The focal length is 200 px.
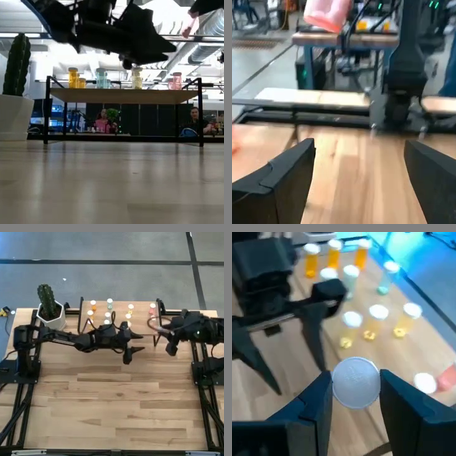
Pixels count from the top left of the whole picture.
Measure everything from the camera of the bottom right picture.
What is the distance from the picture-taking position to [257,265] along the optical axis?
177 millimetres

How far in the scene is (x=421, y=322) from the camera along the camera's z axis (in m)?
0.390

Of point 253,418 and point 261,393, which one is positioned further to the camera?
point 261,393

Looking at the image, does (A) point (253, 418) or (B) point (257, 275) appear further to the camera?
(A) point (253, 418)

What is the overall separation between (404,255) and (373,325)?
2540mm

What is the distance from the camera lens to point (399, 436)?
0.076 m

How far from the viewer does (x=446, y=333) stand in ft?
5.988

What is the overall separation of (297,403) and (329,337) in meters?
0.266

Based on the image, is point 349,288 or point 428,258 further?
point 428,258

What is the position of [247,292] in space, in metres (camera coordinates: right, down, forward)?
(-0.093, -0.049, 0.190)

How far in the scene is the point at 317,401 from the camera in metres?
0.070

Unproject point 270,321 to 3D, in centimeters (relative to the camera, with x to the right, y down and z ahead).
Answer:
(-8.2, -2.6, 22.4)

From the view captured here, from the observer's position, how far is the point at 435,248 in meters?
2.730

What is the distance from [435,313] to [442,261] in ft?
3.340

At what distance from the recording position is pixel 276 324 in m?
0.240

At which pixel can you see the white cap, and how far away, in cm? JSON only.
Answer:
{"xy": [354, 381], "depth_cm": 10.2}

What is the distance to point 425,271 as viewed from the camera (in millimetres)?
2369
